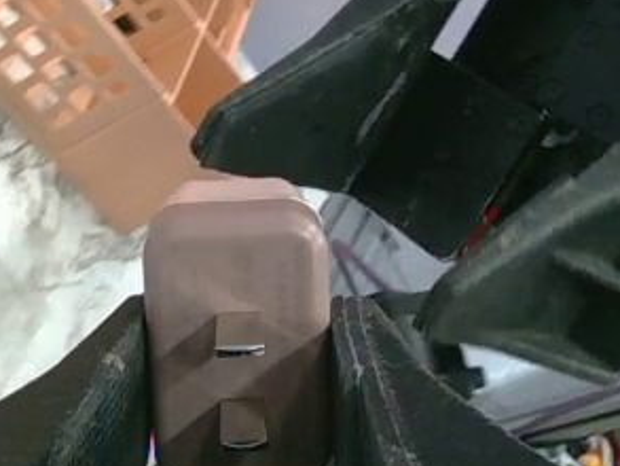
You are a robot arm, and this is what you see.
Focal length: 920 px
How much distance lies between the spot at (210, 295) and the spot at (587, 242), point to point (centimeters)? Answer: Roughly 10.4 cm in a straight line.
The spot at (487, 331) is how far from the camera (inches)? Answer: Looks like 7.4 in.
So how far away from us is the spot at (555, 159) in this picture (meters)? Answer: Maybe 0.255 m.
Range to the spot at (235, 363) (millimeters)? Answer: I'd estimate 131 mm.
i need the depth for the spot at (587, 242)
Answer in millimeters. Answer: Maybe 202 mm.
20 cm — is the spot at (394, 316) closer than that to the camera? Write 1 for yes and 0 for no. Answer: 0
